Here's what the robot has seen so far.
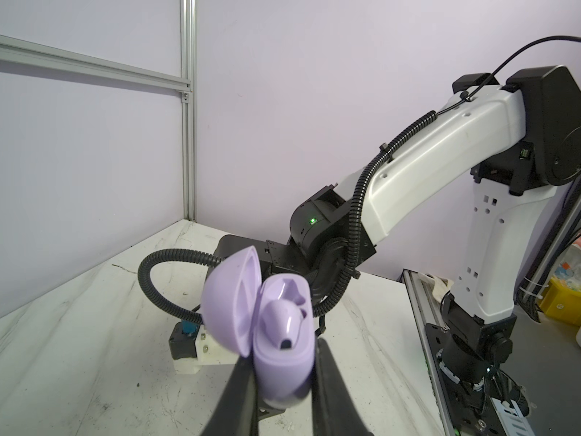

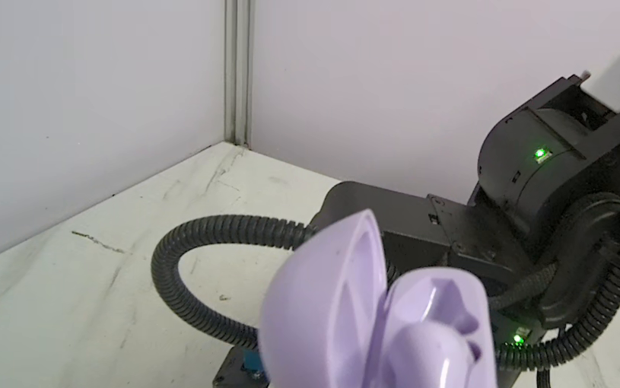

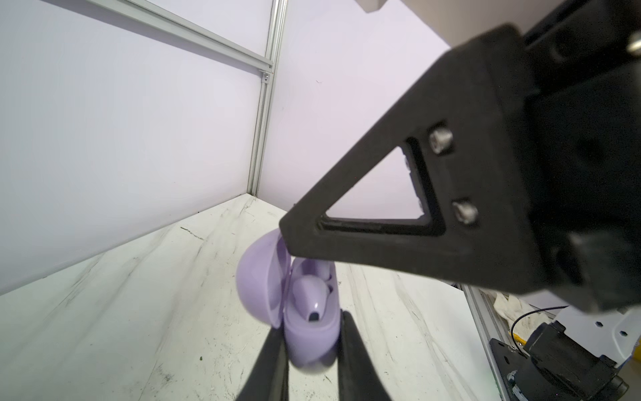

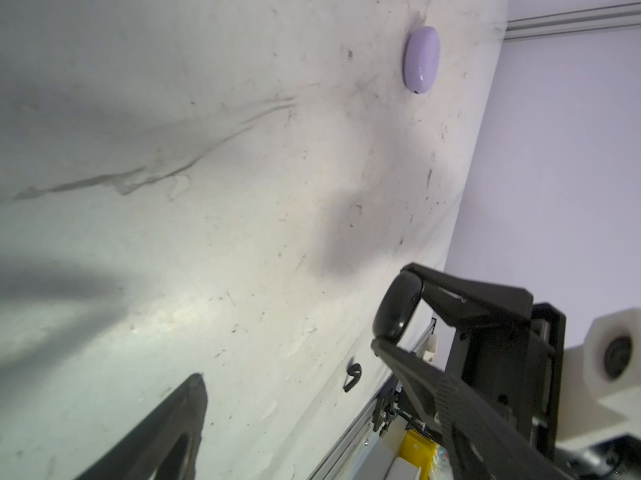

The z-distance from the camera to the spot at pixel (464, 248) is 73.6 cm.
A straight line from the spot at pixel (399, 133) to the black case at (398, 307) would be 17.4 cm long.
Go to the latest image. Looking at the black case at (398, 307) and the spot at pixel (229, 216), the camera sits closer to the spot at pixel (229, 216).
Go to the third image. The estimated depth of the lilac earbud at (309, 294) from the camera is 7.7 cm.
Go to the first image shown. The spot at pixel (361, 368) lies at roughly 42.7 cm from the camera.
